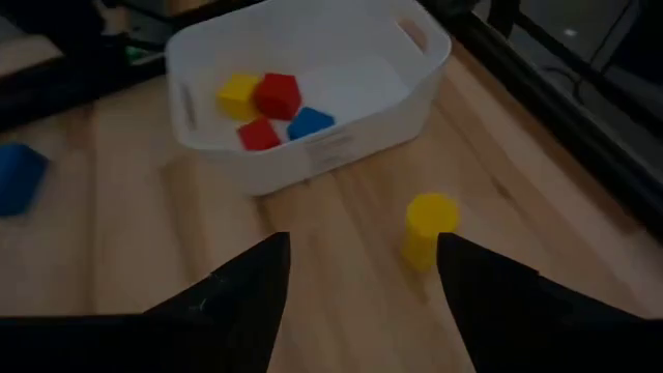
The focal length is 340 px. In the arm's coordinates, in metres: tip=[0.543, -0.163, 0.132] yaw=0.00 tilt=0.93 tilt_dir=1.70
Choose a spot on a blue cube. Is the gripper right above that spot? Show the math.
Blue cube: at (24, 162)
Going straight down, the gripper lands at: (383, 322)
Gap right in the picture ≈ -0.320 m
Gap up in the picture ≈ 0.141 m
Picture right, in the arm's axes = (cos(yaw), sin(yaw)) = (cos(0.00), sin(0.00)) = (1.000, 0.000)
Picture up, in the arm's axes = (-sin(yaw), cos(yaw)) = (0.000, 1.000)
Move = gap right * picture right + gap up * picture up = -0.320 * (1.000, 0.000) + 0.141 * (0.000, 1.000) = (-0.320, 0.141) m
Goal = tip + move = (0.543, -0.163) + (-0.320, 0.141) = (0.223, -0.022) m
Length of the move = sqrt((-0.320)^2 + 0.141^2) = 0.350 m
Lined up (within 0.02 m)? 0.350 >= 0.02, so no
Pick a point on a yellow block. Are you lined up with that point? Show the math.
Yellow block: at (431, 218)
Going straight down, the gripper lands at: (383, 322)
Gap right in the picture ≈ 0.032 m
Gap up in the picture ≈ 0.044 m
Picture right, in the arm's axes = (cos(yaw), sin(yaw)) = (cos(0.00), sin(0.00)) = (1.000, 0.000)
Picture up, in the arm's axes = (-sin(yaw), cos(yaw)) = (0.000, 1.000)
Move = gap right * picture right + gap up * picture up = 0.032 * (1.000, 0.000) + 0.044 * (0.000, 1.000) = (0.032, 0.044) m
Goal = tip + move = (0.543, -0.163) + (0.032, 0.044) = (0.575, -0.119) m
Length of the move = sqrt(0.032^2 + 0.044^2) = 0.054 m
Lined up (within 0.02 m)? 0.054 >= 0.02, so no
